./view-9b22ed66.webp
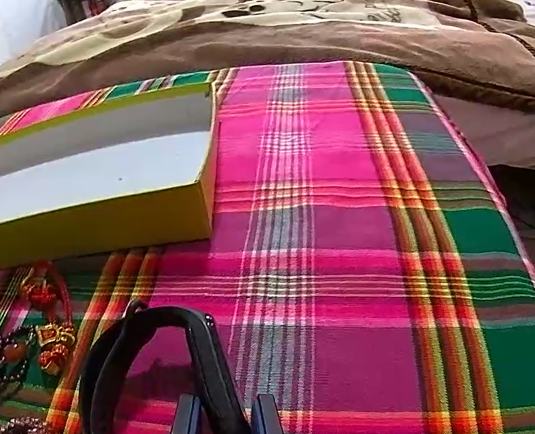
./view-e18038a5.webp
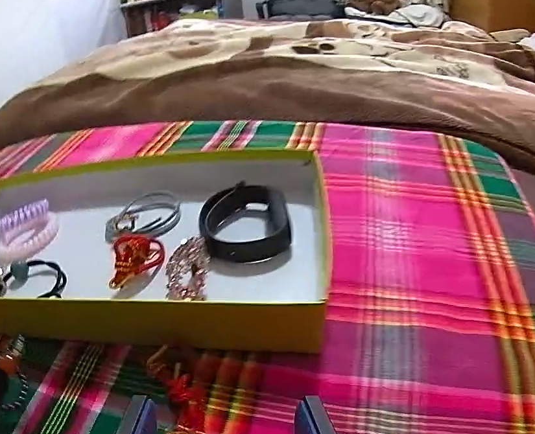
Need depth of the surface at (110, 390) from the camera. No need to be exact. 0.16 m
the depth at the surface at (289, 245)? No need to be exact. 0.23 m
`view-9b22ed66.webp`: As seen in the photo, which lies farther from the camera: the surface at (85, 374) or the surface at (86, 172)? The surface at (86, 172)
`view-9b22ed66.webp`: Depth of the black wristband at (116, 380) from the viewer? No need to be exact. 0.13 m
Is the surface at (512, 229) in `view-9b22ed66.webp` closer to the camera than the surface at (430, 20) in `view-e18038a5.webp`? Yes
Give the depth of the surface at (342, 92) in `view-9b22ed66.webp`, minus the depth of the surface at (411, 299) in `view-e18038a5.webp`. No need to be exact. 0.14 m
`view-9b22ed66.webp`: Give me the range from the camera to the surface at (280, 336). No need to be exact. 0.15 m
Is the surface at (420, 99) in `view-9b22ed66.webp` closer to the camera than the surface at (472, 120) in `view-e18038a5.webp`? Yes
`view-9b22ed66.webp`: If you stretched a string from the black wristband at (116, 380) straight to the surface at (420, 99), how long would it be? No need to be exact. 0.32 m
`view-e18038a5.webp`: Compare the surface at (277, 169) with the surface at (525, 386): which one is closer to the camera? The surface at (525, 386)
